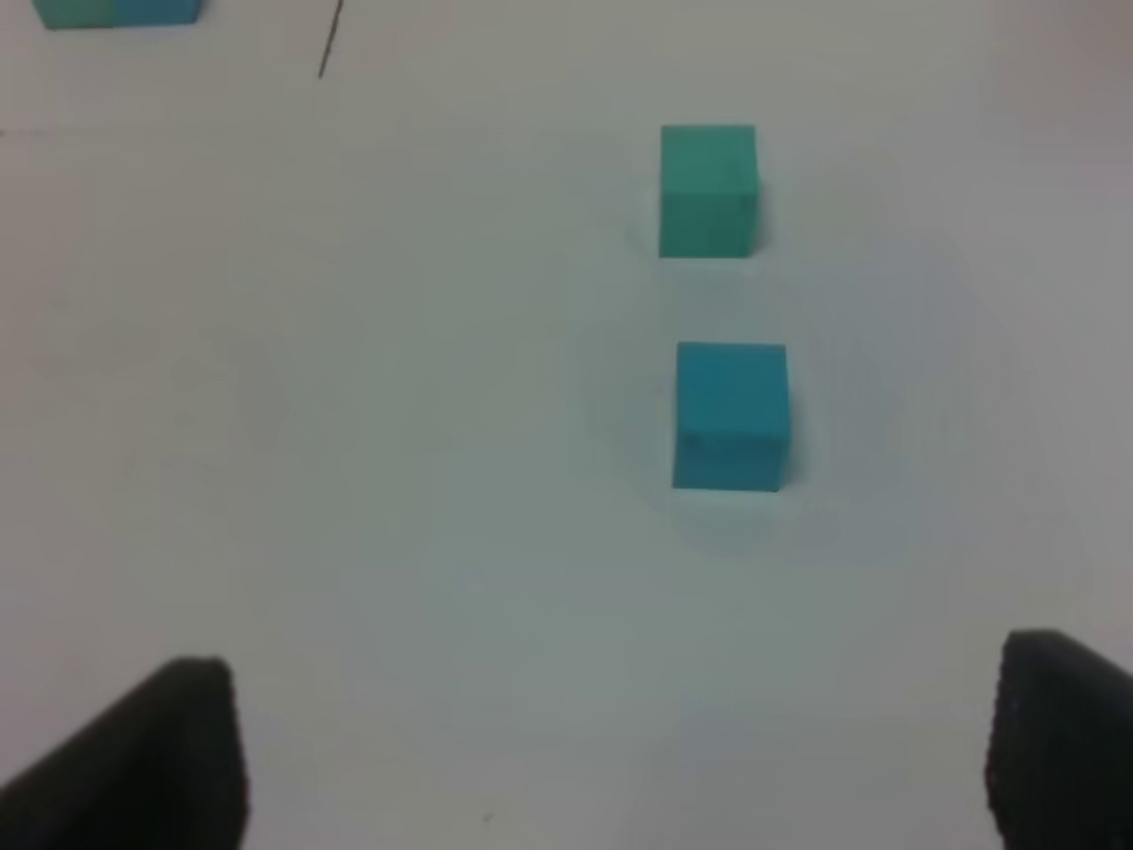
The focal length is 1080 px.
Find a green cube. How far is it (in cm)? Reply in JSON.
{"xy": [710, 172], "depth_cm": 44.9}
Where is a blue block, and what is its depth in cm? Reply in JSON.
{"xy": [733, 399], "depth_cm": 38.2}
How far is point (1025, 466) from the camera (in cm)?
40.6
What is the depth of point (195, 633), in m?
0.373
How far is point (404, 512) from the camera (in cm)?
40.0
